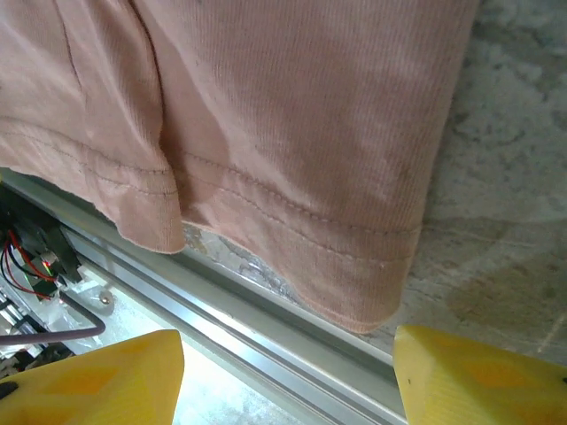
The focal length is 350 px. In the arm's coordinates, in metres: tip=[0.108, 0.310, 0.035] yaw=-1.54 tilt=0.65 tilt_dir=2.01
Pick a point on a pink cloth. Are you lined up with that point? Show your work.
Pink cloth: pixel (276, 126)
Where the gripper would land if lowered vertically: (328, 289)
Gap right in the image ~ -0.012 m
Gap up in the image ~ 0.054 m
Image right, in the arm's axes = (cos(yaw), sin(yaw)) = (cos(-1.54), sin(-1.54)) = (0.031, -1.000)
Image up, in the arm's axes = (-sin(yaw), cos(yaw)) = (1.000, 0.031)
Move = gap right * image right + gap up * image up = -0.012 * (0.031, -1.000) + 0.054 * (1.000, 0.031) = (0.054, 0.014) m
Goal = tip + move = (0.108, 0.310) + (0.054, 0.014) = (0.162, 0.324) m
Length of the move = sqrt(0.054**2 + 0.014**2) = 0.056 m
Lined up (within 0.02 m)? 0.056 >= 0.02, so no
